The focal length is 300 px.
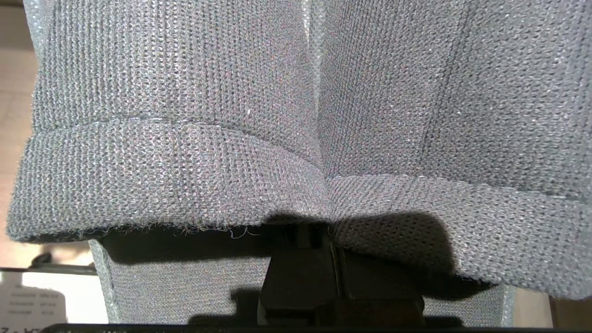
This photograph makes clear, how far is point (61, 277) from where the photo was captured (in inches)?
14.64

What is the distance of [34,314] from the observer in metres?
0.36
